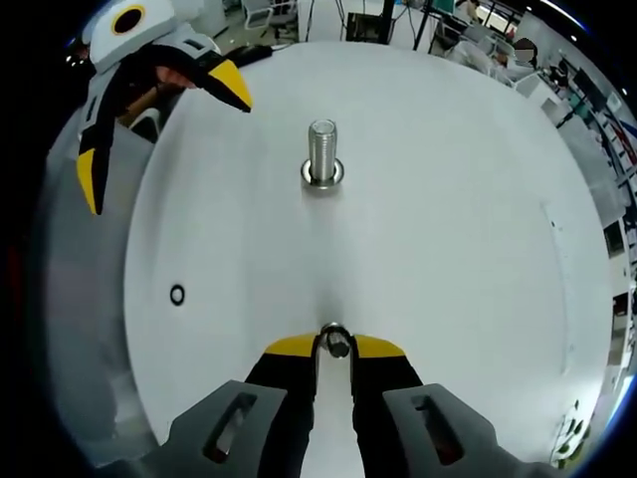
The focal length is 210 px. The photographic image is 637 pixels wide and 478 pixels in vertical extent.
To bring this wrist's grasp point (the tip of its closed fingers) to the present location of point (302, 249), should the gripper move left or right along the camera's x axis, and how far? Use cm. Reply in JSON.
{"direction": "left", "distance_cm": 2.3}

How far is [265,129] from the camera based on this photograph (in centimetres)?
20.4

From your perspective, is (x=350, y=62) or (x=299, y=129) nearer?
(x=299, y=129)

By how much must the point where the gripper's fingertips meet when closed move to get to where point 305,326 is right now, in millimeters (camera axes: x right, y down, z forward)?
(-20, -1, 21)

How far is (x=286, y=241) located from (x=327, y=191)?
2.22 inches

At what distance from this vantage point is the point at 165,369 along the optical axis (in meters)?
0.126

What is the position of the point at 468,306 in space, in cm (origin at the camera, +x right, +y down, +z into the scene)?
(12.6, 5.6, 15.2)

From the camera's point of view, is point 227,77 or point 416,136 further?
point 416,136

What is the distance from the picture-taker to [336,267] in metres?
0.160

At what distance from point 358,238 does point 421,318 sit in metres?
0.083

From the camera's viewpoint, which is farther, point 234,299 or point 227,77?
point 234,299

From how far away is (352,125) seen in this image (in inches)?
8.18

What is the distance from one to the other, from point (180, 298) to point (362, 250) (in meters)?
0.162

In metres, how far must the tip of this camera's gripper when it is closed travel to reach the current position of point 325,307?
0.030

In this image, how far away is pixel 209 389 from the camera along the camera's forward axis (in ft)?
0.410

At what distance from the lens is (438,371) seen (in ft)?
0.441

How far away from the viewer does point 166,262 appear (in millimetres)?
157

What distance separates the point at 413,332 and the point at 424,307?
0.022 metres

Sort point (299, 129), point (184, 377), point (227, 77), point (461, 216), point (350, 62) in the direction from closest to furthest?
point (227, 77) < point (184, 377) < point (461, 216) < point (299, 129) < point (350, 62)

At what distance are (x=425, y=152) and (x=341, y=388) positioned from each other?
0.241 m

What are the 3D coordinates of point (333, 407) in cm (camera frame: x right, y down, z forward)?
(0.6, 12.6, 12.6)

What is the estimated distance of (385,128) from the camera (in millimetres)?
209

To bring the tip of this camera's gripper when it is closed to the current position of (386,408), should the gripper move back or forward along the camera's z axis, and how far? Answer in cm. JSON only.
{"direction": "back", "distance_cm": 7.9}

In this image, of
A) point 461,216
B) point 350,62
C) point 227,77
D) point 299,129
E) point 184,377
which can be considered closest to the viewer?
point 227,77

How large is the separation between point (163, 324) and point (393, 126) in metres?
0.316

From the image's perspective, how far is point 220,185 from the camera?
0.181 meters

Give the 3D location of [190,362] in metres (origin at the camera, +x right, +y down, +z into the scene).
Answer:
(-0.115, 0.102, 0.131)
